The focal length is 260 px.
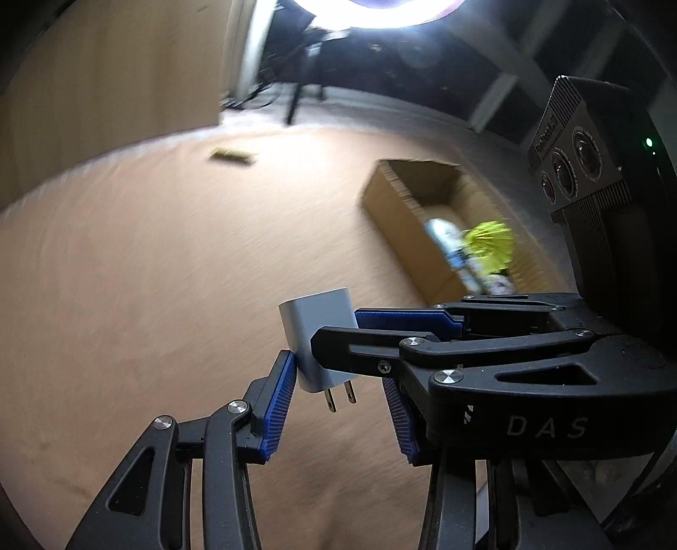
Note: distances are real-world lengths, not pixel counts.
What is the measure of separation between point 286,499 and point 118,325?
17.9cm

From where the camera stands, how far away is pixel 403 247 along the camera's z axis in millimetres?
264

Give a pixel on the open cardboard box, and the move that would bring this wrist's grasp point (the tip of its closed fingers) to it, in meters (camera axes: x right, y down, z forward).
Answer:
[406,220], offset (0.066, -0.102, 0.115)

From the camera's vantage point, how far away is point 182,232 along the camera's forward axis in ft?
0.68

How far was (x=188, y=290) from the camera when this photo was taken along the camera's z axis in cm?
18.5

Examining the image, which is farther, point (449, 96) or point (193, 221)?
point (449, 96)

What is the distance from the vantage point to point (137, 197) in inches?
8.14

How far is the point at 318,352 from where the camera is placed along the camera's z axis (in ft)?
0.35

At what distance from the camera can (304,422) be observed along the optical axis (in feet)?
0.55

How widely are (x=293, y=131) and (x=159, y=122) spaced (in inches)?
8.33

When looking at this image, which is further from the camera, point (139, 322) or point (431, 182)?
point (431, 182)

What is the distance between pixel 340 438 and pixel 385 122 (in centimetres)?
58.4

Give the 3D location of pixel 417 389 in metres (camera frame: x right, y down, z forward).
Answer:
(0.022, 0.029, 0.068)

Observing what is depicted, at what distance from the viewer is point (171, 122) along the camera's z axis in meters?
0.26

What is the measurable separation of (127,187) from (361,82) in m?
0.60

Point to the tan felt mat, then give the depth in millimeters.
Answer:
(127, 275), 169 millimeters

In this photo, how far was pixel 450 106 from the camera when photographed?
2.346 feet

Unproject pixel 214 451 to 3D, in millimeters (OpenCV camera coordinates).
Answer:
(-35, 44, 55)

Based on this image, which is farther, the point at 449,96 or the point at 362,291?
the point at 449,96
